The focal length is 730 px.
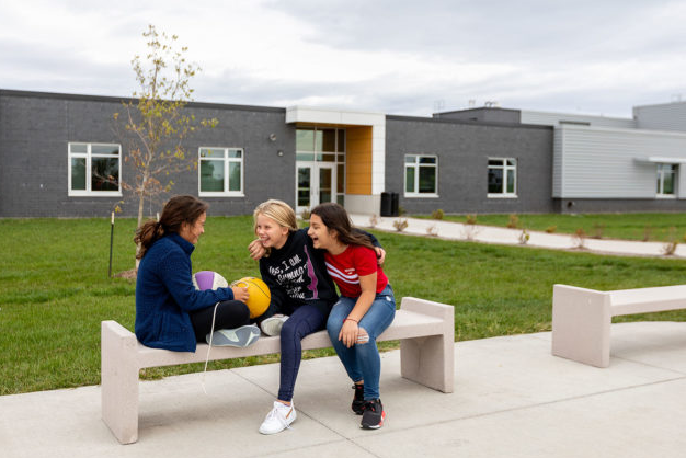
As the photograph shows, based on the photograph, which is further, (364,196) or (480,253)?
(364,196)

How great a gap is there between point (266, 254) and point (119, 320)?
3.45 metres

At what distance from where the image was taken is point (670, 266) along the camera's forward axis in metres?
12.9

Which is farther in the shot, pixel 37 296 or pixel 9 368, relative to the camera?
pixel 37 296

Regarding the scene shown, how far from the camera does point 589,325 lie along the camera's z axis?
5.98 metres

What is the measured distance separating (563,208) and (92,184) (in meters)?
20.9

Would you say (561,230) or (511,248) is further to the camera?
(561,230)

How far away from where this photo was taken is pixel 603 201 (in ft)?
116

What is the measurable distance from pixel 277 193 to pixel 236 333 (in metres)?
23.8

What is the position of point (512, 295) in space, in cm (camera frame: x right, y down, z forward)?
(229, 90, 988)

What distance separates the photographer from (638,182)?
3644 centimetres

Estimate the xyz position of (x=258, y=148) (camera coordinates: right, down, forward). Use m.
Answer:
(-3.14, -2.99, 27.28)

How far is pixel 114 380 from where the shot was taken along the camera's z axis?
13.7 feet

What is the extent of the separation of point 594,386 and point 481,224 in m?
19.8

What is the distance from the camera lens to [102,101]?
2419 centimetres

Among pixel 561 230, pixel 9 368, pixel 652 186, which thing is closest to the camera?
pixel 9 368

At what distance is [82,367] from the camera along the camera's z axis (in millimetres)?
5657

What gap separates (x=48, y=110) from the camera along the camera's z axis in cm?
2353

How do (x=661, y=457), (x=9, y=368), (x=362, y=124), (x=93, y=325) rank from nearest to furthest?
1. (x=661, y=457)
2. (x=9, y=368)
3. (x=93, y=325)
4. (x=362, y=124)

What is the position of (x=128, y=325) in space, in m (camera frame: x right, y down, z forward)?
(-2.09, 0.95, 7.25)

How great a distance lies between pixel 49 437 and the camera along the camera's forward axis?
416 centimetres

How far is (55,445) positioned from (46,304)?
5102 mm

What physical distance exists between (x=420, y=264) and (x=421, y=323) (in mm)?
8459
